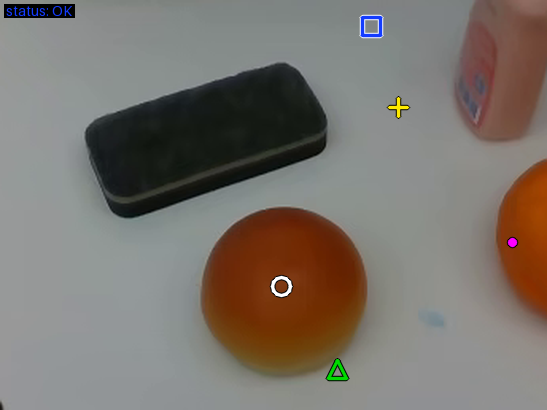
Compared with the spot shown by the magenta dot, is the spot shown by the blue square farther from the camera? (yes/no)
Yes
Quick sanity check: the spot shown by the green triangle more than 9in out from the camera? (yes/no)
Yes
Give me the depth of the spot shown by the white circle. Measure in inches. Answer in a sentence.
In camera coordinates, the spot shown by the white circle has a depth of 13.3in.
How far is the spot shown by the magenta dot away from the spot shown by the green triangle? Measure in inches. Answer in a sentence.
distance from the spot shown by the magenta dot to the spot shown by the green triangle is roughly 3.2in
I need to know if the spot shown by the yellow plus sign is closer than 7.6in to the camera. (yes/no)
No
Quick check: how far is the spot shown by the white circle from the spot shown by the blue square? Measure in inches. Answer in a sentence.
The vector from the spot shown by the white circle to the spot shown by the blue square has a length of 7.9in.
